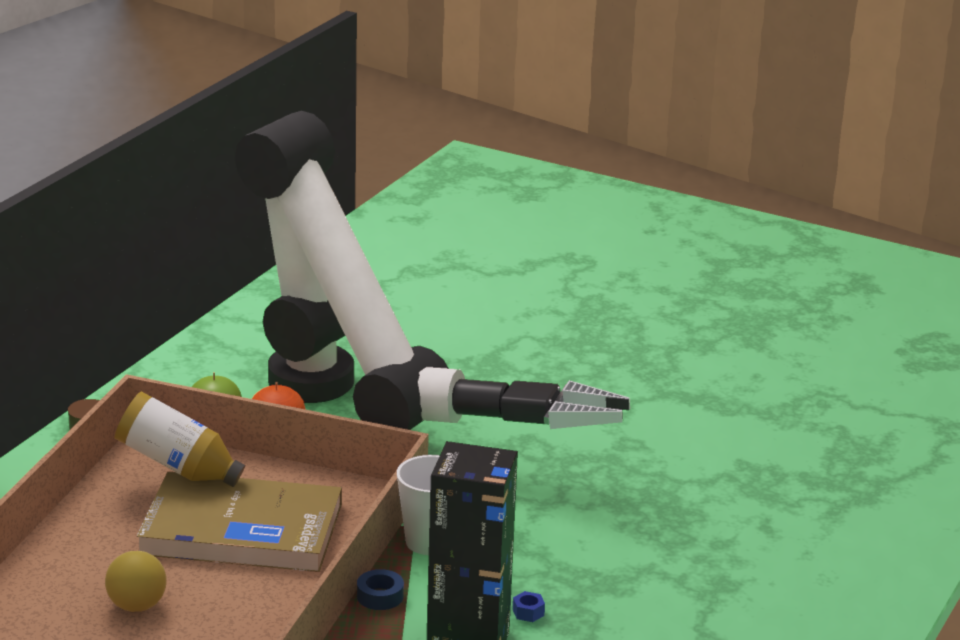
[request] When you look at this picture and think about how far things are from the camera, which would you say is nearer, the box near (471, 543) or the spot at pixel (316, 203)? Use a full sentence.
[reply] Looking at the box near (471, 543) and the spot at pixel (316, 203), the camera sits closer to the box near (471, 543).
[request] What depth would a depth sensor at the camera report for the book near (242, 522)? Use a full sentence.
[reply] In camera coordinates, the book near (242, 522) has a depth of 8.3 ft.
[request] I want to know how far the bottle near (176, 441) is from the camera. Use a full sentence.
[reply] The scene depth at the bottle near (176, 441) is 8.4 ft.
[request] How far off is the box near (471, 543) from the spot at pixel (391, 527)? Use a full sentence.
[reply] The direct distance between the spot at pixel (391, 527) and the box near (471, 543) works out to 1.0 ft.
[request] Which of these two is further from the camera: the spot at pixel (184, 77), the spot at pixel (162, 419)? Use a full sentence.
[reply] Between the spot at pixel (184, 77) and the spot at pixel (162, 419), the greater distance from the camera belongs to the spot at pixel (184, 77).
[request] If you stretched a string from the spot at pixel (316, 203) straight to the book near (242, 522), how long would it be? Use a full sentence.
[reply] A string stretched from the spot at pixel (316, 203) to the book near (242, 522) would measure 1.4 ft.
